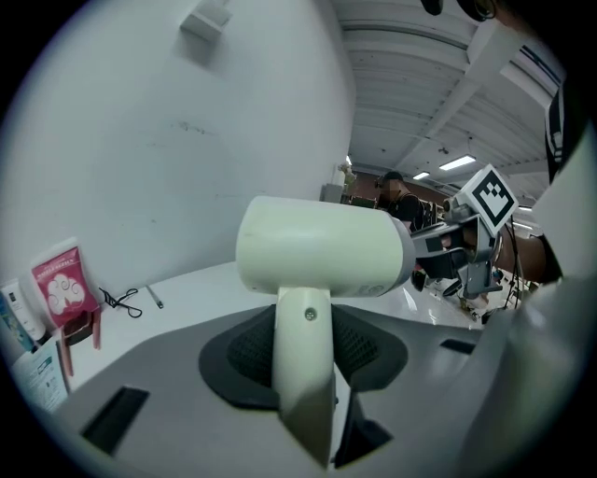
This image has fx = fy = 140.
**Determine whether the barrel at pixel (321, 247) is located at a distance greater than 150 millimeters from the camera.**
no

**Please report the distance between the lens and the spot at pixel (294, 288).**
84 millimeters

**What's the distance from my viewpoint to the spot at pixel (312, 229)?**
81 millimeters

**Say which is more distant from the camera: the spot at pixel (382, 132) or the spot at pixel (225, 296).**
the spot at pixel (382, 132)

**Taking the spot at pixel (201, 316) as the closer one, how much farther is the spot at pixel (246, 123)?**
128 millimeters

**Let me know the depth of the spot at pixel (278, 156).**
492 millimeters

